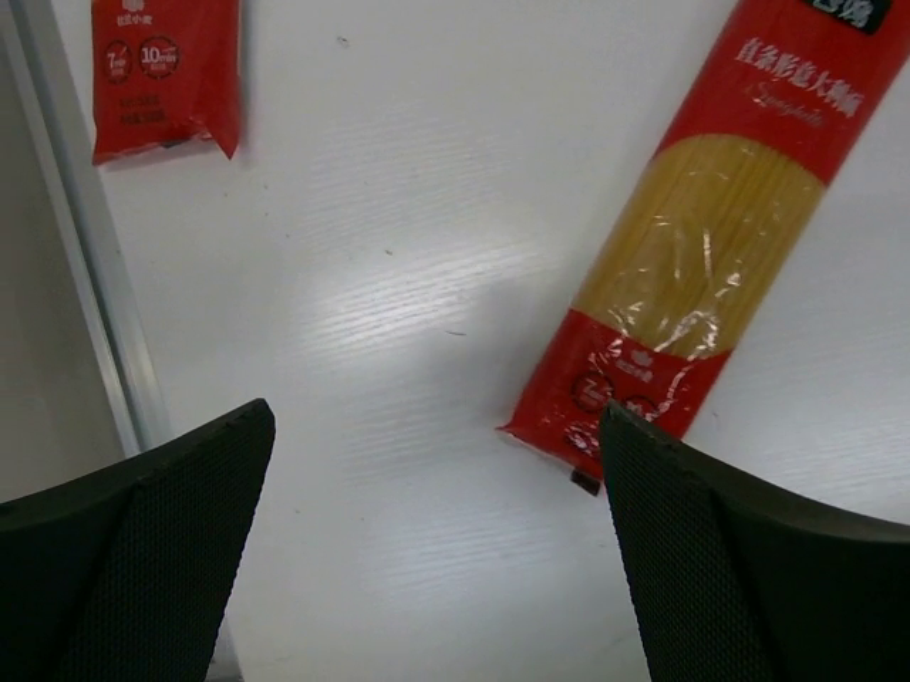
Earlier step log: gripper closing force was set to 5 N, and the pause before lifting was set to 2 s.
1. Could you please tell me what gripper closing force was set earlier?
5 N
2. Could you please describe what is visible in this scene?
Two packages with red ends lie on a pale, slightly marked surface, and the one on the right has a clear section showing long strands of spaghetti. The other package is only partly in view at the top left, near a light-coloured strip along the left side. Two dark, textured gripper fingers reach in from the bottom corners.
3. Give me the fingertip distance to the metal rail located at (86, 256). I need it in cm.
27.3 centimeters.
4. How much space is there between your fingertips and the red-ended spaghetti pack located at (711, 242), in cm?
18.5 centimeters.
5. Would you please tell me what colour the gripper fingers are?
The gripper fingers are black.
